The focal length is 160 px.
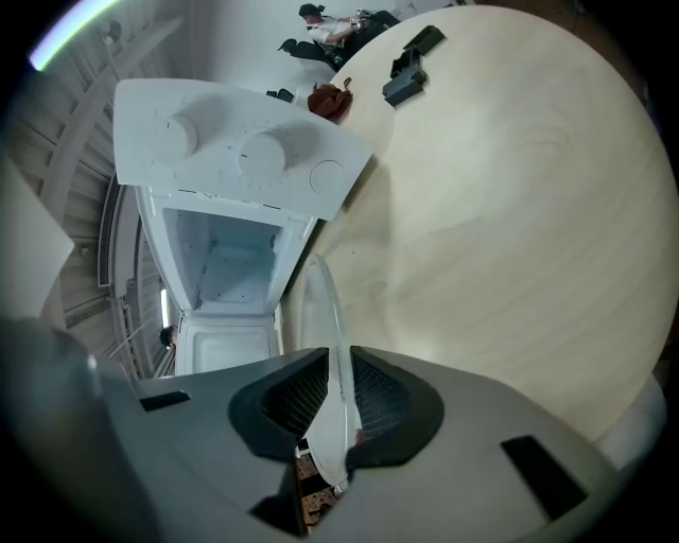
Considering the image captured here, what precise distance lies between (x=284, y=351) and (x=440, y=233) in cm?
40.8

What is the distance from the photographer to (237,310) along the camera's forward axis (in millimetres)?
361

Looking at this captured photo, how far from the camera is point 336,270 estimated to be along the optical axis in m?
0.20

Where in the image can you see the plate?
(324, 308)

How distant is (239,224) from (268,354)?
1.228 ft

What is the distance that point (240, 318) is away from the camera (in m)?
0.36

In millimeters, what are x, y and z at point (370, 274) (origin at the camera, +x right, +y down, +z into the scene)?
(33, 4, 154)

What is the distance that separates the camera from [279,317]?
0.41 meters

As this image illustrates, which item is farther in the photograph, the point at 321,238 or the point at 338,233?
the point at 321,238

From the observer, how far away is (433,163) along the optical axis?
102mm

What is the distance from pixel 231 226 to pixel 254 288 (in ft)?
0.66

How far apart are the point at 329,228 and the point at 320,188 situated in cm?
7.6

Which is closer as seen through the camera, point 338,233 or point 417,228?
point 417,228

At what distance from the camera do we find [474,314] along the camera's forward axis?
7.7 cm

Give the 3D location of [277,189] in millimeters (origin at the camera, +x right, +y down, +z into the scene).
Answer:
(-58, -79, 141)

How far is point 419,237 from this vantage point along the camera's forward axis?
4.46 inches

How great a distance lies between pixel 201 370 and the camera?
0.25 meters

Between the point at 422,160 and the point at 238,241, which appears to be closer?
the point at 422,160
